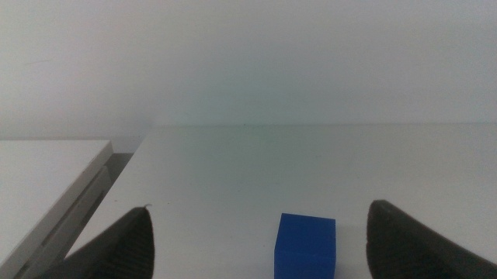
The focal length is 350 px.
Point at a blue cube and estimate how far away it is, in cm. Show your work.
Position in the image: (306, 244)
Edges: (275, 246), (335, 246)
Apparent size = 335 − 275 = 60 px
Real size ≈ 5.0 cm
Distance = focal length × real size / apparent size = 350 × 5.0 / 60 = 29.2 cm
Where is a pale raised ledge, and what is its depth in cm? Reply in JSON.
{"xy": [46, 178], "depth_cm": 49.9}
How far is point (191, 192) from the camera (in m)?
0.460
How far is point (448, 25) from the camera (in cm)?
54.8
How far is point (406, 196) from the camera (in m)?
0.439
